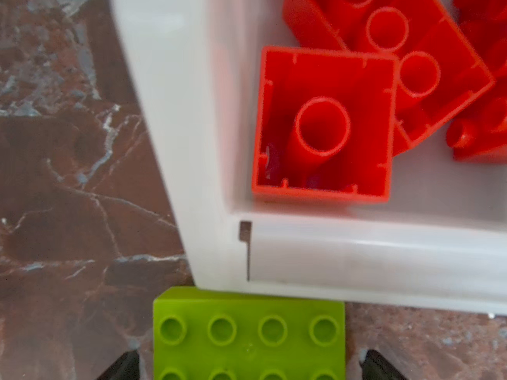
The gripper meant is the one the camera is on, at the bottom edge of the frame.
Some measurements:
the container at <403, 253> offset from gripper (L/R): 0.036 metres to the right.
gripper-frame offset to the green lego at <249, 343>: 0.000 metres to the right, then 0.016 metres up, then 0.002 metres back.
